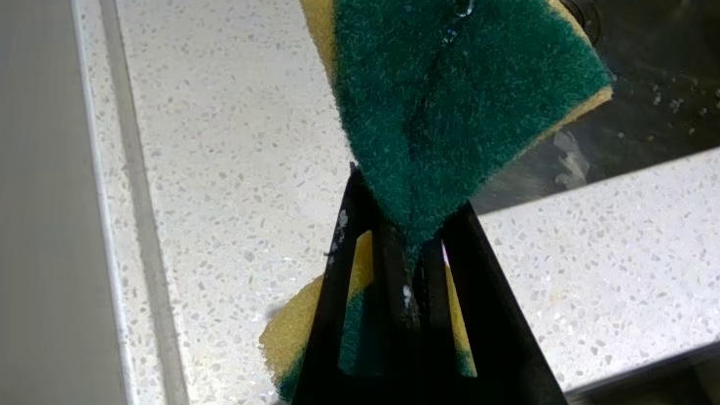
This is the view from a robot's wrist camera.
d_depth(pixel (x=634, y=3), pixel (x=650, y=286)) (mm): 347
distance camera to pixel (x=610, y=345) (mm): 304
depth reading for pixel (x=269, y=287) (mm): 320
